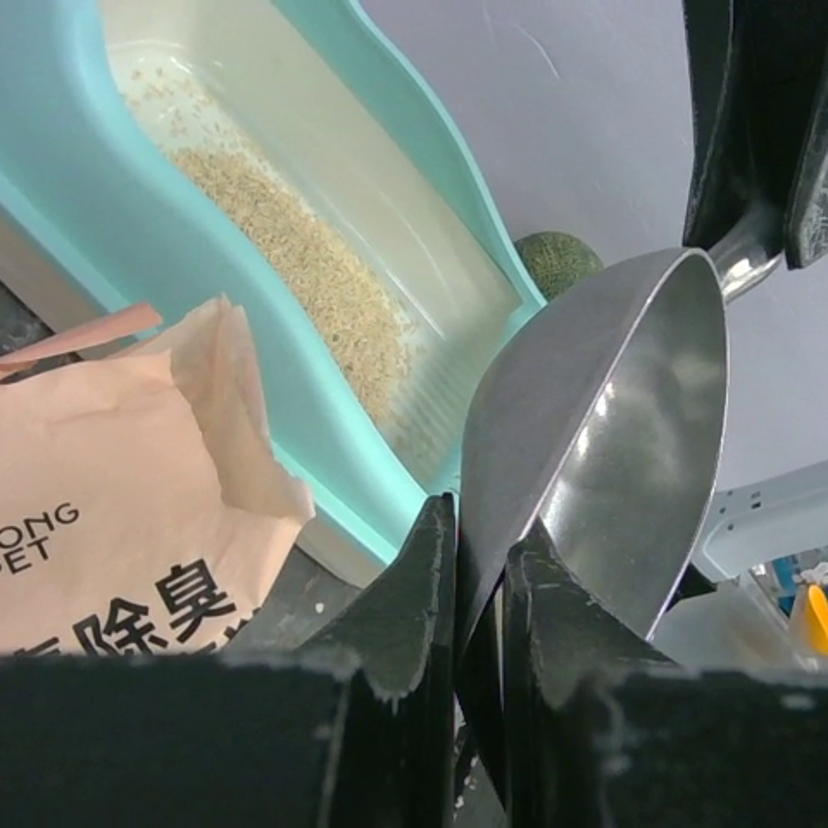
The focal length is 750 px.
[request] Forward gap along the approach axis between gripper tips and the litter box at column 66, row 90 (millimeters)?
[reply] 250
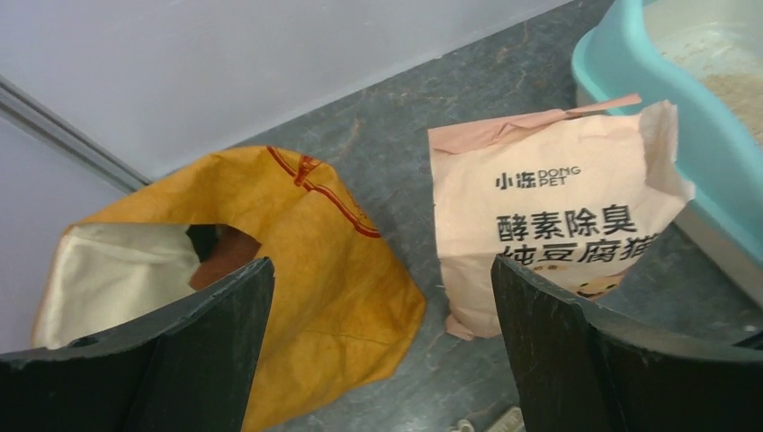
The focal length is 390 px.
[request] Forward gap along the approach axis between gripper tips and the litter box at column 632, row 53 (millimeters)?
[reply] 324
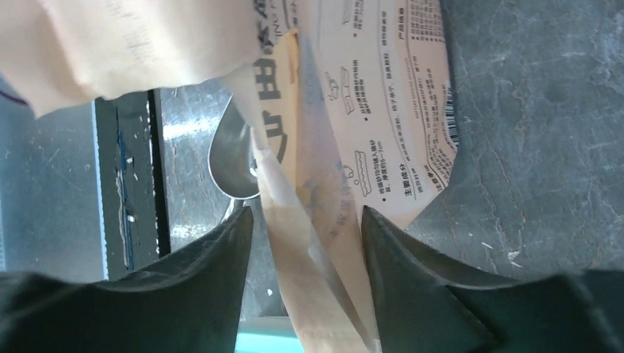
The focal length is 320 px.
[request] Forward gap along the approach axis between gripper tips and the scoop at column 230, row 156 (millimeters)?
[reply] 141
